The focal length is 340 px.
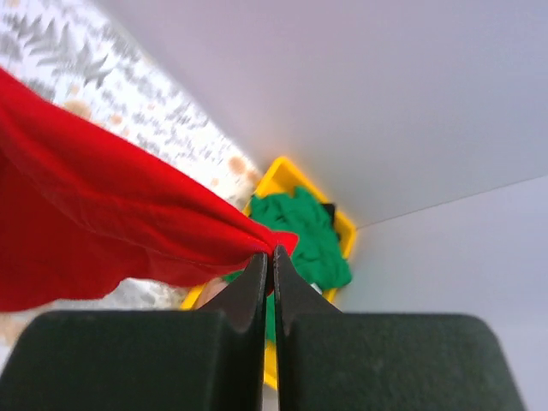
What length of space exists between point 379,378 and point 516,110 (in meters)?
0.551

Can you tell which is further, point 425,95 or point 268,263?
point 425,95

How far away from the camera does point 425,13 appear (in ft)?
1.384

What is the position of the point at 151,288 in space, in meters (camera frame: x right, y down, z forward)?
(-0.191, 0.123, 0.521)

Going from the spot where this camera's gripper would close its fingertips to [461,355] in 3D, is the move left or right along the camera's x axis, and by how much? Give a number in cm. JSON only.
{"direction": "right", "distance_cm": 1.9}

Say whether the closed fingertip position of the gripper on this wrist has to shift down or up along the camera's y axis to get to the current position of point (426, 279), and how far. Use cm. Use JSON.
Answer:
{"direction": "down", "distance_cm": 9.1}

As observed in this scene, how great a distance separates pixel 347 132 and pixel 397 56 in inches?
6.06

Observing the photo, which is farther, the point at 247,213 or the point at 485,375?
the point at 247,213

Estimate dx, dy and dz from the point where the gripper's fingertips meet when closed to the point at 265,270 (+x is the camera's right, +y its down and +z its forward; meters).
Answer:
(-0.002, 0.001, -0.036)

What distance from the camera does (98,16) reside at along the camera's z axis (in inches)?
23.36

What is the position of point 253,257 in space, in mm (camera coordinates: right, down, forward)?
(-8, 18, 127)

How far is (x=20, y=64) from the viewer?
497 millimetres

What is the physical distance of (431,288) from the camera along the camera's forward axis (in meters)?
0.508

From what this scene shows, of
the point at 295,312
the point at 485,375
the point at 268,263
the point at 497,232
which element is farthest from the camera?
the point at 497,232

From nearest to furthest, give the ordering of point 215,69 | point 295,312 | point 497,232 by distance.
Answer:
point 295,312, point 497,232, point 215,69

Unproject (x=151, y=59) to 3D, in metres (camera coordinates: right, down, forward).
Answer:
(-0.235, -0.285, 0.636)

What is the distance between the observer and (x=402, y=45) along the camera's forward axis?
45.9 cm

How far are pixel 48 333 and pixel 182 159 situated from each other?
1.999 feet

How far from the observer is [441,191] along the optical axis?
59.2 cm

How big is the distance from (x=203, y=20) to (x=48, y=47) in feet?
0.818

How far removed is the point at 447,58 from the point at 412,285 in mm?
338

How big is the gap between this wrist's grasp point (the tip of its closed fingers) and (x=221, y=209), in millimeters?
29

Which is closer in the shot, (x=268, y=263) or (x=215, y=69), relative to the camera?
(x=268, y=263)

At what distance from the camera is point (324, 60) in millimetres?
520

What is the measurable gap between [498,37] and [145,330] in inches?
20.53

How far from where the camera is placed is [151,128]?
23.46 inches

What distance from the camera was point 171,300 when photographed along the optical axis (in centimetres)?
53.4
